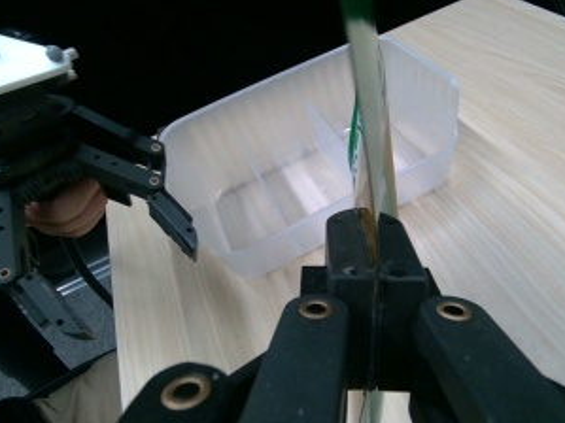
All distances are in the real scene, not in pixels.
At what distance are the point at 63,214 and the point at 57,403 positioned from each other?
28.1 centimetres

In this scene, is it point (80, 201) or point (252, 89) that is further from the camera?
point (252, 89)

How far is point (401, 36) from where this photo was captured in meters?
0.559

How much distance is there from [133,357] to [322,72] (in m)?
0.308

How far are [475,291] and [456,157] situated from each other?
0.147 meters

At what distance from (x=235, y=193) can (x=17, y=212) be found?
0.765ft

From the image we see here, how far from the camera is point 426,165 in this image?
33.3 cm

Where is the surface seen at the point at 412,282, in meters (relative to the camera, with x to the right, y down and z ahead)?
(0.024, 0.013, 0.074)

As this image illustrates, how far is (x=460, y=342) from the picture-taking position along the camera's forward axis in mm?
59

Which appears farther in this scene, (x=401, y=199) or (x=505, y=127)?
(x=505, y=127)

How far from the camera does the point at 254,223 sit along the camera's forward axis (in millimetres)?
403

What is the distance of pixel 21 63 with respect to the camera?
0.621 feet

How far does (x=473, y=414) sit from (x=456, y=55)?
53.2cm

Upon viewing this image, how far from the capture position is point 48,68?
0.620 ft

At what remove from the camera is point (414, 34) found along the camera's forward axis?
1.817 feet

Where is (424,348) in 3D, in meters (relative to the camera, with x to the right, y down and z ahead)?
(0.023, 0.023, 0.066)

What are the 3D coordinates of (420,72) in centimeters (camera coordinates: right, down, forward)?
(12.2, -12.3, 35.3)

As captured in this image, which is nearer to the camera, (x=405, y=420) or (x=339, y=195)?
(x=405, y=420)

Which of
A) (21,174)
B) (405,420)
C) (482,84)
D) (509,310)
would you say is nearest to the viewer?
(21,174)

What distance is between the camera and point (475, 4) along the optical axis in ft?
1.841

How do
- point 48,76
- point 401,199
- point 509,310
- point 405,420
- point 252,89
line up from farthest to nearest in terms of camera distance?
point 252,89
point 401,199
point 509,310
point 405,420
point 48,76

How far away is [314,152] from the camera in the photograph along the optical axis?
17.58 inches

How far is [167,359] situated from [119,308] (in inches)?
3.11
